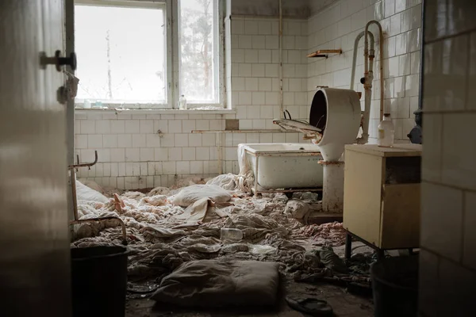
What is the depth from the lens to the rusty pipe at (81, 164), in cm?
301.6
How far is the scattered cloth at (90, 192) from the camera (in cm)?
471.9
